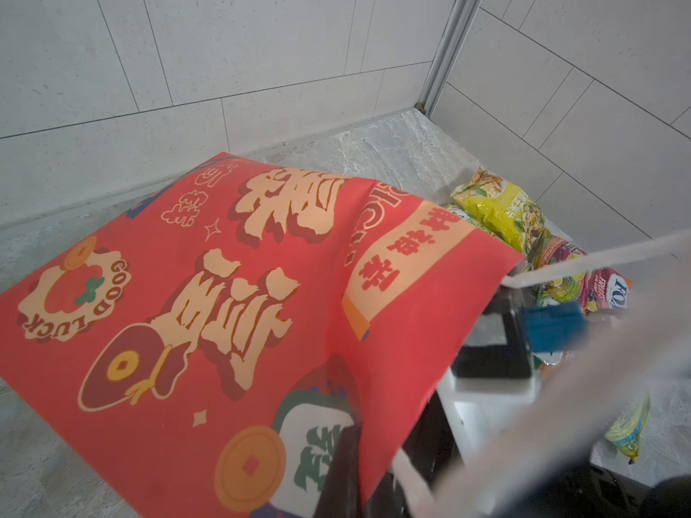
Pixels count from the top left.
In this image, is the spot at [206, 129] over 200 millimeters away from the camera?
Yes.
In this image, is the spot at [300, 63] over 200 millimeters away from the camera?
Yes.
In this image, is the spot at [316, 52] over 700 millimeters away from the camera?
No.
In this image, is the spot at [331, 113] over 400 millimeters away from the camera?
Yes.
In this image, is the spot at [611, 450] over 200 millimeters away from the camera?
Yes.
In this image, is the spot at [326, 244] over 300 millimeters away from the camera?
No.
